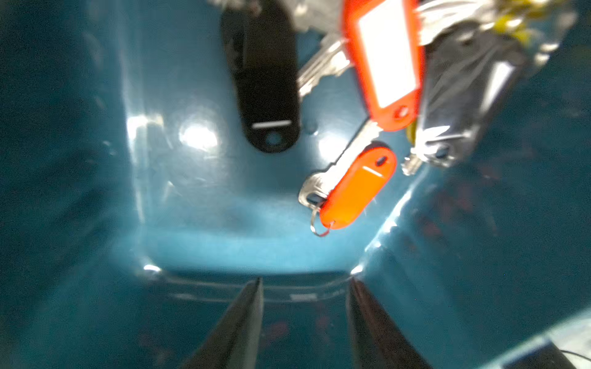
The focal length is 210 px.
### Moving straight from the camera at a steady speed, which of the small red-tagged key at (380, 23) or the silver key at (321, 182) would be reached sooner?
the small red-tagged key

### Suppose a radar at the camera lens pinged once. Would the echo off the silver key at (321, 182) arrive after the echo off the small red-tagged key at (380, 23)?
yes

